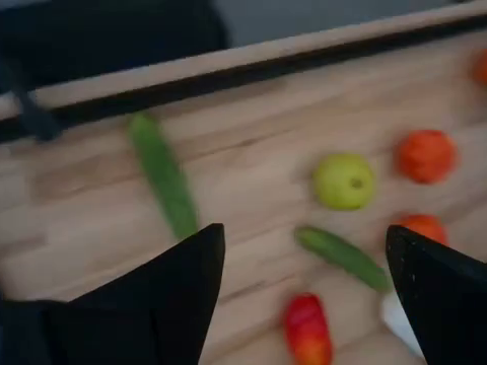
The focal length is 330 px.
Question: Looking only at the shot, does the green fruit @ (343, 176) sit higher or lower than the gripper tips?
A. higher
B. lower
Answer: A.

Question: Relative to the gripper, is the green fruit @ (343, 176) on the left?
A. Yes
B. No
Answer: B.

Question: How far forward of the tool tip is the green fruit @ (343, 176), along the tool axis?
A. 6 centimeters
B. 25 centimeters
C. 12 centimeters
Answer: B.

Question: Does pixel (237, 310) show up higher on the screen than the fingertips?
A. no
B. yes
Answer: A.

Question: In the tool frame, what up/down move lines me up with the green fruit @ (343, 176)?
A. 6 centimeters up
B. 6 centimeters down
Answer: B.

